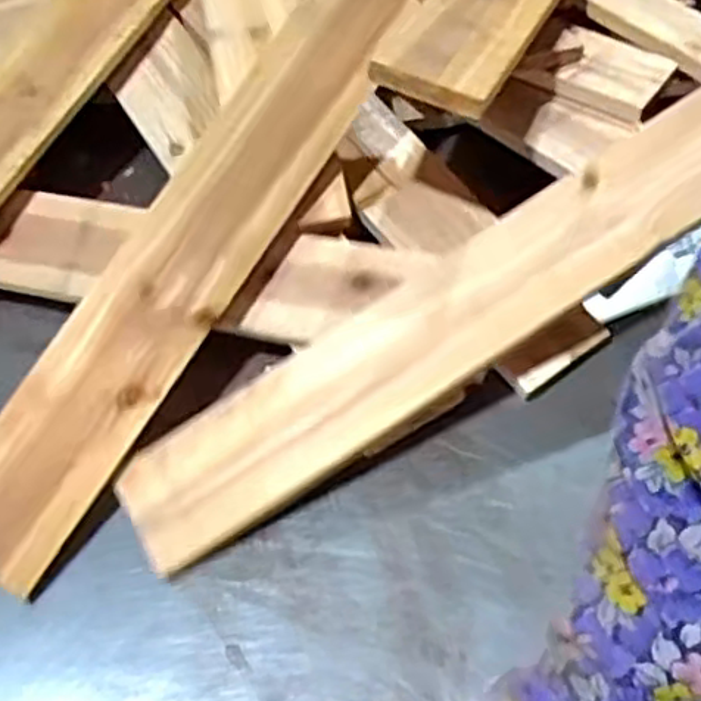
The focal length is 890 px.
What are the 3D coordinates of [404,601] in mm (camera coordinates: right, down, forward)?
(34, 157, 551)

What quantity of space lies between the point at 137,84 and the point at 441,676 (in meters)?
0.510

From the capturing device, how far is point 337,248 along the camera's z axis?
641 mm

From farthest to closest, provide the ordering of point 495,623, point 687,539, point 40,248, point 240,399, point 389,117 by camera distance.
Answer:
point 389,117
point 40,248
point 240,399
point 495,623
point 687,539

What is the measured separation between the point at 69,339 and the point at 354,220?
221 millimetres

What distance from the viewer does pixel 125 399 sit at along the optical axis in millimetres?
580

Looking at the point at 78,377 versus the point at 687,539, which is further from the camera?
the point at 78,377

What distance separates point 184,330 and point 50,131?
0.745ft

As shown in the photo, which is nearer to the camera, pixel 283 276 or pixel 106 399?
pixel 106 399

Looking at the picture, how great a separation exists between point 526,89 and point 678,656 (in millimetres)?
485

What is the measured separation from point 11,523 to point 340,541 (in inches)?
8.27

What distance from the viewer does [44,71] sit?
0.702 meters

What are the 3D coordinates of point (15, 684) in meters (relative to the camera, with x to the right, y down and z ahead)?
(-0.205, 0.205, 0.541)

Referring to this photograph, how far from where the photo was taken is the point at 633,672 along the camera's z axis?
1.210ft

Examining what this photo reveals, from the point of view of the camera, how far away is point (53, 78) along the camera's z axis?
0.701 metres

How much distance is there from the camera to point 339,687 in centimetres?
52.7

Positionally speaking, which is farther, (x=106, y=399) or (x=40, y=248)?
(x=40, y=248)

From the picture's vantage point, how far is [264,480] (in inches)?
22.43

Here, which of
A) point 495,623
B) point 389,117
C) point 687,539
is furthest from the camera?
point 389,117

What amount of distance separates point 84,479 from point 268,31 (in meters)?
0.377

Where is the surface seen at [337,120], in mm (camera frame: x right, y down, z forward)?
(-9, -164, 632)

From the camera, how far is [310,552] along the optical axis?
0.573 m

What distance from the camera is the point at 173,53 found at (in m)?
0.747
